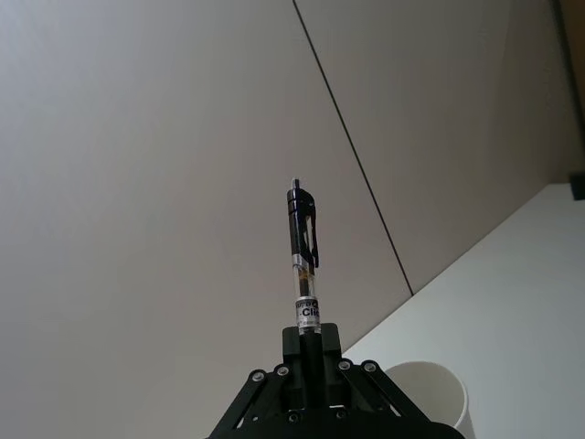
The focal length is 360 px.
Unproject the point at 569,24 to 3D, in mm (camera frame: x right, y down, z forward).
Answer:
(610, -433, 785)

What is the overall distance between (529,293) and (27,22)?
2.431ft

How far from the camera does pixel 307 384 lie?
153mm

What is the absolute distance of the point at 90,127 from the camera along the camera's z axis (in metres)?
0.42

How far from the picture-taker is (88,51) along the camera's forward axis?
1.331 ft

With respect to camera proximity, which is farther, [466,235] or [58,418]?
[466,235]

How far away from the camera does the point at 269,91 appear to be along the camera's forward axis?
20.13 inches

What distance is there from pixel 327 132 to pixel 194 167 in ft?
0.70

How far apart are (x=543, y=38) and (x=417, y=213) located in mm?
490

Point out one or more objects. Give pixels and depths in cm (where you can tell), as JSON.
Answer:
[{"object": "cup", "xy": [441, 394]}, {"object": "pen", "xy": [302, 244], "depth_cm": 18.6}]

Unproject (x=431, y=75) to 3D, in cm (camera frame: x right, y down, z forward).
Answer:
(25.1, -26.0, 63.9)

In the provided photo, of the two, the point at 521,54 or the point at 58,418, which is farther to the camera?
the point at 521,54

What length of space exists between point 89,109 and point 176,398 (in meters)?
0.40

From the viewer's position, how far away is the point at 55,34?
0.39 meters

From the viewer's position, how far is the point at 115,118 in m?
0.43

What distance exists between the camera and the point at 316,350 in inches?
6.32

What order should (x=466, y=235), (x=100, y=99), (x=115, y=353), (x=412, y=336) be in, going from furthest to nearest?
(x=466, y=235), (x=412, y=336), (x=115, y=353), (x=100, y=99)

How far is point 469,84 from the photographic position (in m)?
0.68
